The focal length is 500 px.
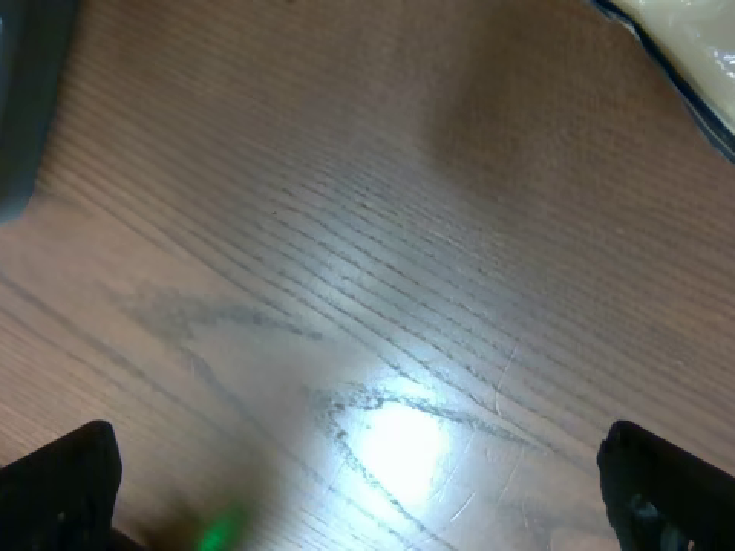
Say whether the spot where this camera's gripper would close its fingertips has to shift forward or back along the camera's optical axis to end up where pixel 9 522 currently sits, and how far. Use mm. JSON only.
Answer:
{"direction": "back", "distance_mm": 27}

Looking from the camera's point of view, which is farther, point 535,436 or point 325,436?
point 325,436

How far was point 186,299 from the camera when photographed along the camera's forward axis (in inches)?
9.75

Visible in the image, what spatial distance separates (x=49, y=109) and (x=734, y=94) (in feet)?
0.884

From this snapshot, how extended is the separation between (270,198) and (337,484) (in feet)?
0.496

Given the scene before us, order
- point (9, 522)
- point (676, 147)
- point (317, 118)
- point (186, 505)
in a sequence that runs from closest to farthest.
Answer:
point (9, 522) < point (676, 147) < point (317, 118) < point (186, 505)

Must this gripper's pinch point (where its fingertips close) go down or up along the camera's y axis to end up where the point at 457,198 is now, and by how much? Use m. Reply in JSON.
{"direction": "up", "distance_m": 0.065}

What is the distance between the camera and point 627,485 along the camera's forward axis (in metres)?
0.083

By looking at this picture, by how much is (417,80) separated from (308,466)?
0.194 m

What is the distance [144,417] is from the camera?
27.8cm

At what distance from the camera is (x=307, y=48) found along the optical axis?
0.652ft

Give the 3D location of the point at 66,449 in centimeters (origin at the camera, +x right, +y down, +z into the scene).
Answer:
(-5.0, 2.9, 8.0)

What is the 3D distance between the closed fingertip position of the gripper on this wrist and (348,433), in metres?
0.159

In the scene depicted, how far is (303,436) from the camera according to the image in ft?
0.837

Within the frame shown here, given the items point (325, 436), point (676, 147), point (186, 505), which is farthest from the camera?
point (186, 505)

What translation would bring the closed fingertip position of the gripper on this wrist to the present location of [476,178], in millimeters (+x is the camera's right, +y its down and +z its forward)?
(47, -72, 103)

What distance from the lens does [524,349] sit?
0.214 m

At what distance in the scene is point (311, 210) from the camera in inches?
8.59

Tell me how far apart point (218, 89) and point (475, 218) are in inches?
4.82

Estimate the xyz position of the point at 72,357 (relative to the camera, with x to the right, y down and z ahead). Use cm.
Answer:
(-16.9, 4.7, 27.8)

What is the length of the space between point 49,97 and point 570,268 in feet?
0.799

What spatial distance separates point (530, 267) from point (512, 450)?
8.8 centimetres

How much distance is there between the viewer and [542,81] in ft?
0.601

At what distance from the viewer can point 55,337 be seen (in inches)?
10.89

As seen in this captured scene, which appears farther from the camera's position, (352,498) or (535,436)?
(352,498)

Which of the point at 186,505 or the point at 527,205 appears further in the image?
the point at 186,505

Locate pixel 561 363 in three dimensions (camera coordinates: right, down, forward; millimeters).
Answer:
(82, 37, 212)
